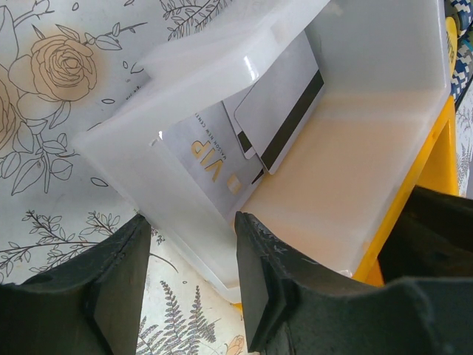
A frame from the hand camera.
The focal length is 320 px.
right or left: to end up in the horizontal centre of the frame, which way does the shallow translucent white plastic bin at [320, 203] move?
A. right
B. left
B.
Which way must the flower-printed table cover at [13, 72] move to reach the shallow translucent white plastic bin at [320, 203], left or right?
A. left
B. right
B.
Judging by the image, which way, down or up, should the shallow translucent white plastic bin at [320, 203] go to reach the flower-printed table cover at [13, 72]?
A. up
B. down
A.
